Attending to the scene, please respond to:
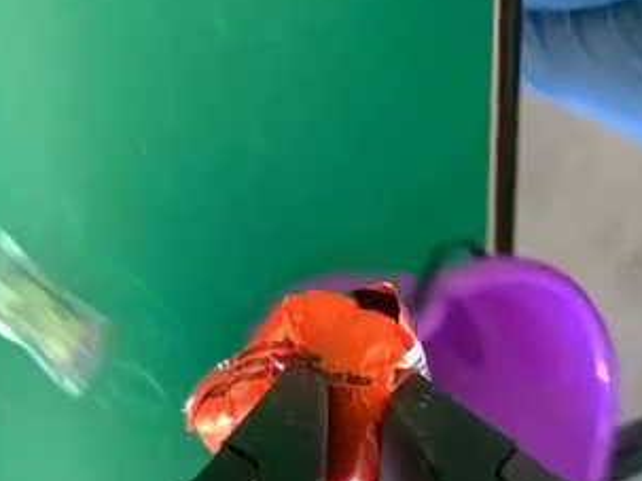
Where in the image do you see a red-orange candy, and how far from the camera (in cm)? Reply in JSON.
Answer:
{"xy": [314, 333], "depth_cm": 10.9}

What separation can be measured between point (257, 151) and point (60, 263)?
113 mm

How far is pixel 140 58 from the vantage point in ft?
1.030

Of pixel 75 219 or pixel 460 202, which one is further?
pixel 460 202

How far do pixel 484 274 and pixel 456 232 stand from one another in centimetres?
17.7

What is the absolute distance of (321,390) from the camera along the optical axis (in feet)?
0.301

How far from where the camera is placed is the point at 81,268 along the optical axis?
0.312 m

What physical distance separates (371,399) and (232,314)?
268 mm

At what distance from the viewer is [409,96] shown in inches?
15.86

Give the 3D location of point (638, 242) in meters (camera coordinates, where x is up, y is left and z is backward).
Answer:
(-0.008, -0.884, -1.952)

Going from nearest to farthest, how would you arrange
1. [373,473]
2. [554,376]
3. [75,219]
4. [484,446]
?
[484,446] → [373,473] → [75,219] → [554,376]

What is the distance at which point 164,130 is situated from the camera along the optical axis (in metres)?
0.325

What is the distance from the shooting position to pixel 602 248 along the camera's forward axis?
1.867 metres

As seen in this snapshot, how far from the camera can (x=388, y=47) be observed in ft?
1.276

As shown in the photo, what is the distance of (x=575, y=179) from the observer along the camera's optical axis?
175.4cm

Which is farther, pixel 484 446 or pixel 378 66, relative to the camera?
pixel 378 66

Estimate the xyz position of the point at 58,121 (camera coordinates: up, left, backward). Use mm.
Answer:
(52, 115, -298)

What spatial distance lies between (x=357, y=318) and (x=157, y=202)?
0.774ft
